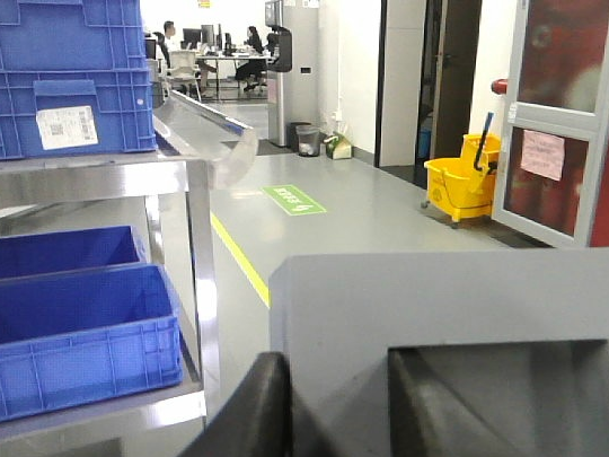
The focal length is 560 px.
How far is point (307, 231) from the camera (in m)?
3.372
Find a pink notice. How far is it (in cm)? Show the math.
Location: (543, 154)
Opposite edges: (539, 175), (545, 133)
Size in pixels = √((545 - 539)² + (175 - 133)²) = 42 px
True size ≈ 21.2 cm
Depth = focal length × true size / size in pixels = 560 × 21.2 / 42 = 282.7 cm
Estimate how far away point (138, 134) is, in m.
1.133
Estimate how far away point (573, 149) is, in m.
2.691
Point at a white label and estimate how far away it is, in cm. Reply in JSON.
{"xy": [67, 126], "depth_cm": 107.8}
